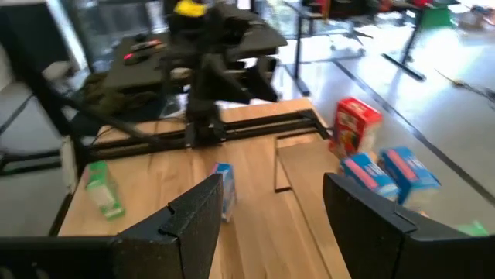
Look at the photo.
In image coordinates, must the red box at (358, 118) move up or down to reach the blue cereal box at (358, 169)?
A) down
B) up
A) down
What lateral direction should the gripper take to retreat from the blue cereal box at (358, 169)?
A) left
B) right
A) left
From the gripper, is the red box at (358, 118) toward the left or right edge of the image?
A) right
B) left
A) right
